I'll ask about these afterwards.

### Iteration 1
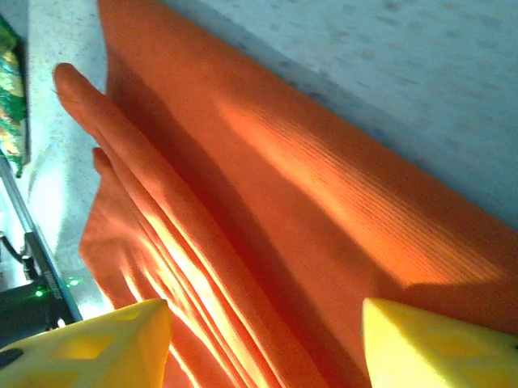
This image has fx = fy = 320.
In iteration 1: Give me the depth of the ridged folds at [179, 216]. 12.9 cm
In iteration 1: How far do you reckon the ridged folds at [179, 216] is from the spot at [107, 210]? 11.1 cm

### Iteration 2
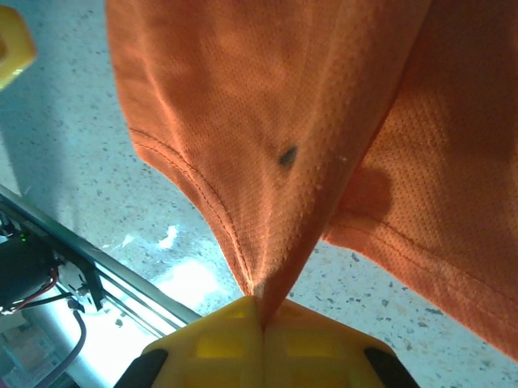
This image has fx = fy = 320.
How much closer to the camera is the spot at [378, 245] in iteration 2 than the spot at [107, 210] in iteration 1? 10.4 cm
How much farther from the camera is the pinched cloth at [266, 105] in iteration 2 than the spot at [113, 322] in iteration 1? 3.7 cm

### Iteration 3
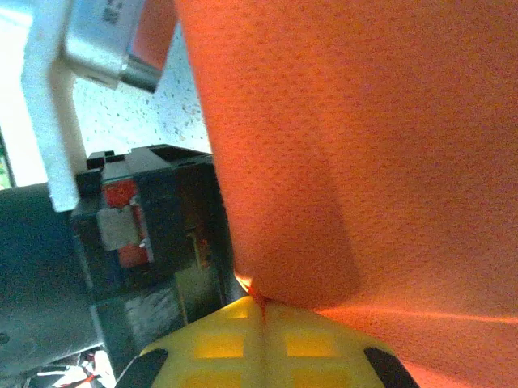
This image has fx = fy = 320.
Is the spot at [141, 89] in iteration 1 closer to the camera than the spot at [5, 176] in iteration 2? Yes
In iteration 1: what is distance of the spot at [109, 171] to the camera 19.2 cm
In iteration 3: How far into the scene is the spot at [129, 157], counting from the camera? 9.1 cm
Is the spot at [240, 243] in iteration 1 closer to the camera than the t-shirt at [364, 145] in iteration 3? No
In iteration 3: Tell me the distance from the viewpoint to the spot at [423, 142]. 7.3 cm
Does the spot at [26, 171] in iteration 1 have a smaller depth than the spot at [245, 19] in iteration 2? No
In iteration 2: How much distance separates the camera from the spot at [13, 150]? 29.7 cm
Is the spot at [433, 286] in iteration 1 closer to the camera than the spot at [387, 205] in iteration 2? Yes
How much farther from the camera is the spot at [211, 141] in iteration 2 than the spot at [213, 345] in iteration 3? 5.8 cm
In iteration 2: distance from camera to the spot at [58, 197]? 28.3 cm
